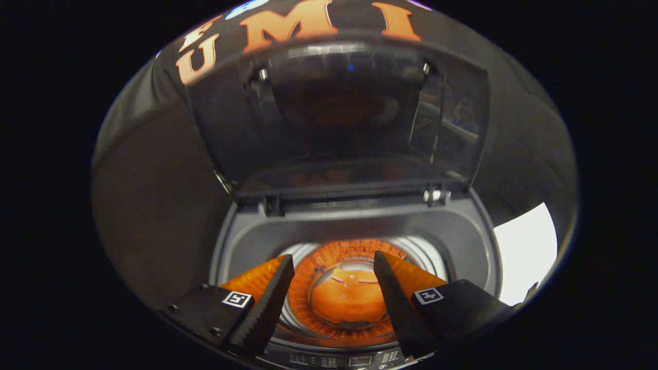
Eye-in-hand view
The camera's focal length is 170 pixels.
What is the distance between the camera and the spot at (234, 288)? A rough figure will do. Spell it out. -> Seven centimetres.
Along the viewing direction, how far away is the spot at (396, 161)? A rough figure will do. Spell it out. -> Twenty-four centimetres.
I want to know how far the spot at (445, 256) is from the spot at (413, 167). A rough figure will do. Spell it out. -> Nineteen centimetres.
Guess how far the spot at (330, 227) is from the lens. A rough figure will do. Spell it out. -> Twenty-five centimetres.
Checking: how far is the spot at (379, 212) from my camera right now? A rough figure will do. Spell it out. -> Twenty-three centimetres.
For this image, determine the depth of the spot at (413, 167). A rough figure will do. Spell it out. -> Twenty-four centimetres.
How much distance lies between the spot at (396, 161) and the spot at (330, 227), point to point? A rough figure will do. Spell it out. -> Fifteen centimetres.
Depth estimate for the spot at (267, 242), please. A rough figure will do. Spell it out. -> Twenty-five centimetres.
